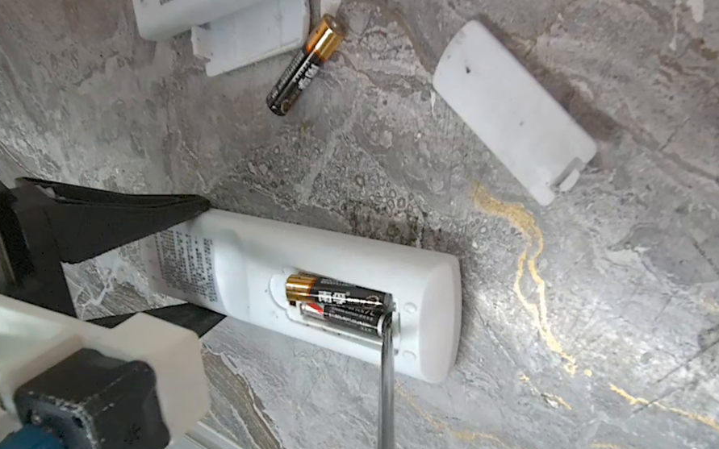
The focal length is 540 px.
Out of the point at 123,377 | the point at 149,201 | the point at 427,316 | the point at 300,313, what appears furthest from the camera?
the point at 149,201

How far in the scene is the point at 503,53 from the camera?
182 millimetres

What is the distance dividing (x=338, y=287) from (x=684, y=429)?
0.13m

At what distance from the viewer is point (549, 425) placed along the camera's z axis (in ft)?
0.66

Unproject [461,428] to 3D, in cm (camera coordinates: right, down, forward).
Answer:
(4.4, 8.4, 22.4)

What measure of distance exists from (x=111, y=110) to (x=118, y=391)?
20.1 cm

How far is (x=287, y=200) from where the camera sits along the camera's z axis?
254 millimetres

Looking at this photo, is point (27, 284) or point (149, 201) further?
point (149, 201)

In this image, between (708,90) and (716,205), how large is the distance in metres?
0.03

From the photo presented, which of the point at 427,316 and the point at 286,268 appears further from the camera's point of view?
the point at 286,268

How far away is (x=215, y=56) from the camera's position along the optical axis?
25.4cm

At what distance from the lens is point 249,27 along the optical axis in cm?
24.0

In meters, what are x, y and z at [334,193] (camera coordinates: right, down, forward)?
(-0.011, -0.010, 0.237)

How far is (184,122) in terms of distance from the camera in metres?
0.28

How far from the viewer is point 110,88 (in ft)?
1.01

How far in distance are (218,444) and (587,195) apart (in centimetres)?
26.0

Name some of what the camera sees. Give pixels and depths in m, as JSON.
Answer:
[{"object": "batteries", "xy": [336, 301], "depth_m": 0.215}, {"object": "cover", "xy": [251, 39], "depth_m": 0.241}]

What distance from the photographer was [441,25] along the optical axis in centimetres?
19.8
